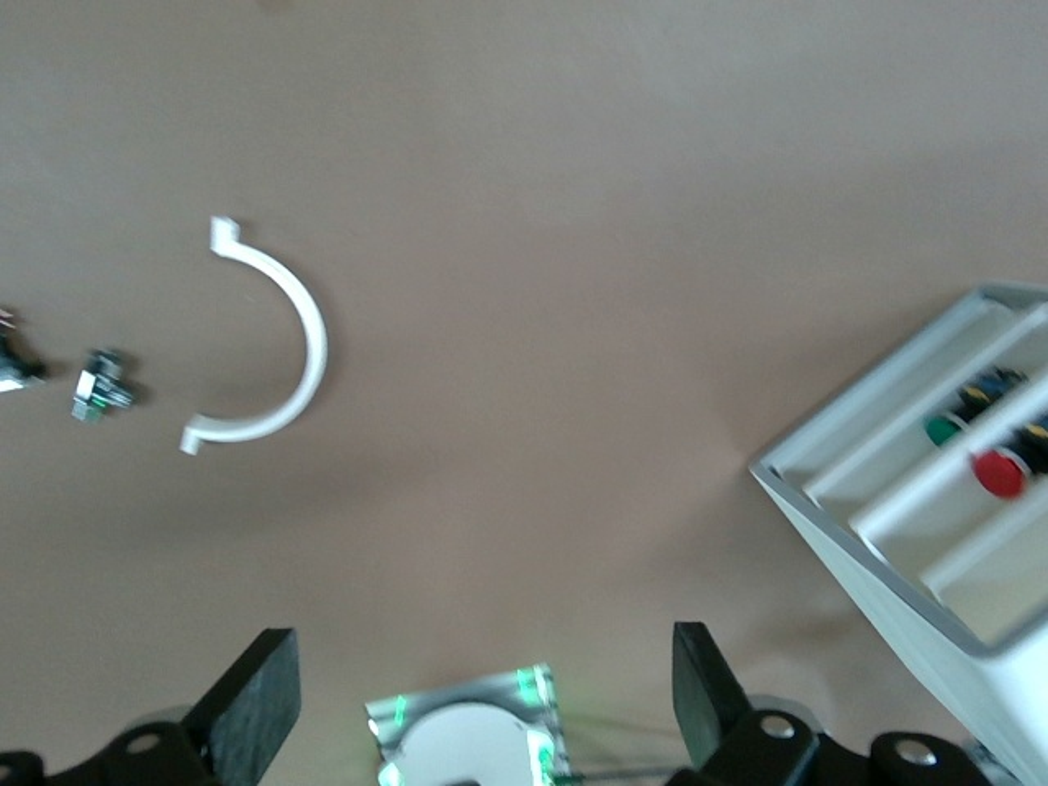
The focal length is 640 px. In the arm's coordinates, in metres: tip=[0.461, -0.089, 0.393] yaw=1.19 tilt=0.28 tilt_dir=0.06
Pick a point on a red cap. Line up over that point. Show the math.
Red cap: pixel (1002, 475)
Where the gripper would land: (457, 316)
Error right in the picture ≈ 0.376 m
Error up in the picture ≈ -0.093 m
Picture right, in the arm's axes = (cos(yaw), sin(yaw)) = (cos(1.19), sin(1.19)) = (0.372, 0.928)
Picture up, in the arm's axes = (-sin(yaw), cos(yaw)) = (-0.928, 0.372)
Move = error right * picture right + error up * picture up = 0.376 * (0.372, 0.928) + (-0.093) * (-0.928, 0.372) = (0.226, 0.314) m
New position = tip + move = (0.461, -0.089) + (0.226, 0.314) = (0.687, 0.225) m
Length of the move = sqrt(0.226^2 + 0.314^2) = 0.387 m
Lined up before the move (within 0.02 m)? 0.387 >= 0.02, so no
